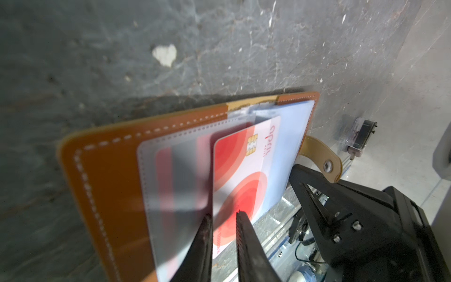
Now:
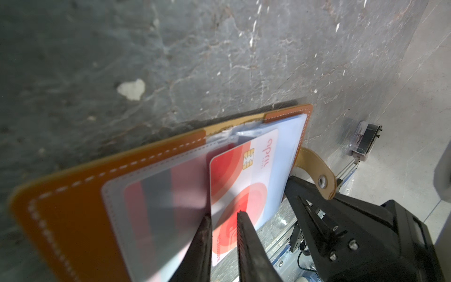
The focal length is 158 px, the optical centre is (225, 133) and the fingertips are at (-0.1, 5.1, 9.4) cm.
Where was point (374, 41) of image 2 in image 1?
[373, 37]
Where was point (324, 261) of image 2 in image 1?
[327, 244]
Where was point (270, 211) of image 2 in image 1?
[271, 202]
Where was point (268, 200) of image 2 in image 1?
[268, 191]
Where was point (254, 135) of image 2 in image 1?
[269, 116]
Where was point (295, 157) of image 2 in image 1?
[300, 144]
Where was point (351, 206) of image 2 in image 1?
[354, 190]
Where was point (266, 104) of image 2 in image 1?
[278, 87]
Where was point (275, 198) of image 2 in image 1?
[277, 188]
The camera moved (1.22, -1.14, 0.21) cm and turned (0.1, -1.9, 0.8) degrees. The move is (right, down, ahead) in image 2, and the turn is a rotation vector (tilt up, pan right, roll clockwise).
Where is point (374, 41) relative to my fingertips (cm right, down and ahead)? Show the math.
Same point in image 1: (373, 37)
Lens distortion: small
Corrected for the turn = (373, 37) rotated by (-0.1, 1.9, -0.8) degrees = (382, 32)
Disparity in y = 32 - 41 = -9 px, too small to triangulate
Depth ≈ 19.8 cm
Right of the camera ≈ 18.8 cm
Down from the camera ≈ -10.8 cm
Offset = (right, down, depth) - fingertips = (18.8, -10.8, 19.8) - (-0.1, 5.1, 9.4) = (18.9, -15.9, 10.4) cm
Would closing now pinch that exact spot? no
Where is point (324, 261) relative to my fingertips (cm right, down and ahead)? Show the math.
Same point in image 1: (327, 244)
Lens distortion: small
Corrected for the turn = (327, 244) rotated by (-0.1, 1.9, -0.8) degrees = (336, 245)
Disparity in y = 245 - 261 = -16 px
Pixels from centre = 245 - 133 = 112 px
Depth = (focal length · move down - pixels from centre · move ahead) / disparity = (158 · (-1.14) - 112 · 0.21) / (-16) = (-180.12 - 23.52) / (-16) = -203.64 / (-16) = 12.7 cm
Right of the camera ≈ 7.9 cm
Down from the camera ≈ 9.6 cm
Offset = (right, down, depth) - fingertips = (7.9, 9.6, 12.7) - (-0.1, 5.1, 9.4) = (8.0, 4.5, 3.3) cm
Would closing now pinch that exact spot? no
